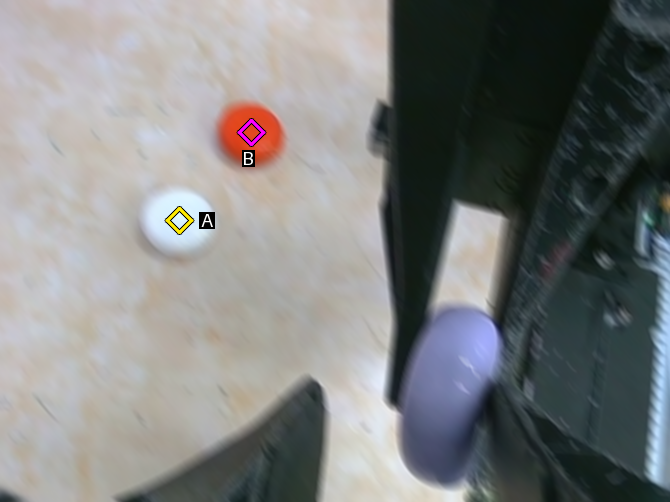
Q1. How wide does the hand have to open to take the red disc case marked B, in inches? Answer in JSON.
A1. {"result_in": 2.0}

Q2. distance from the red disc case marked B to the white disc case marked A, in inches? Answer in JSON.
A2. {"result_in": 3.7}

